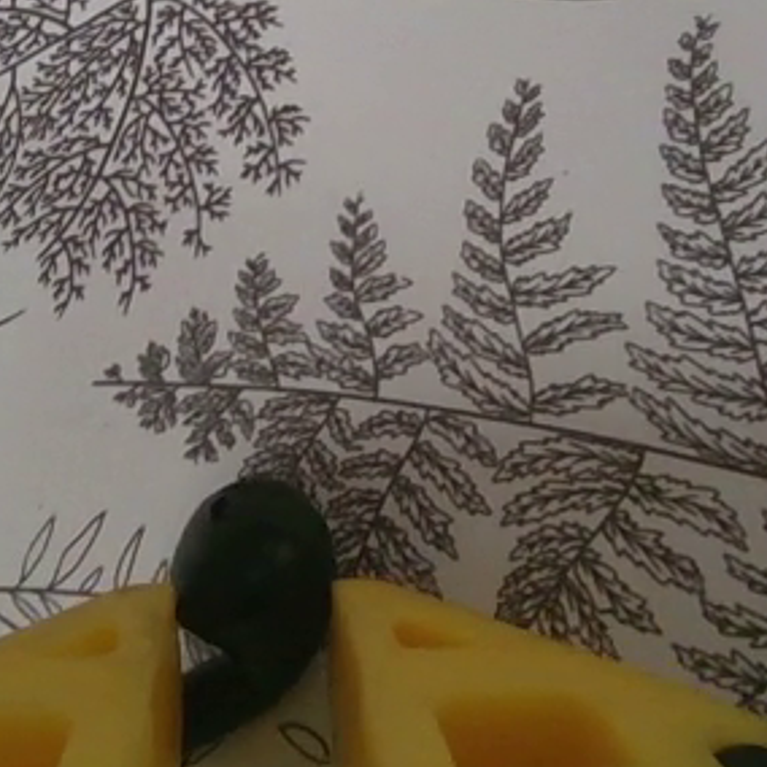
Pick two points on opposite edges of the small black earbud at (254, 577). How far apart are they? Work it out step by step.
Actual span ≈ 2.0 cm
Edge pixels: (246, 479), (265, 708)
Apparent span = √((265 − 246)² + (708 − 479)²) = 230 px
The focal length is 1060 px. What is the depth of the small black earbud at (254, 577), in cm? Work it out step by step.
Distance from the camera = focal length × actual span / apparent span = 1060 × 2.0 / 230 = 9.2 cm
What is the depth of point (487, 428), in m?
0.099
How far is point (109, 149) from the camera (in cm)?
12.4
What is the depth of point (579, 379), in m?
0.097
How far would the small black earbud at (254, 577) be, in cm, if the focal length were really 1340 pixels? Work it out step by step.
Distance from the camera = focal length × actual span / apparent span = 1340 × 2.0 / 230 = 11.7 cm
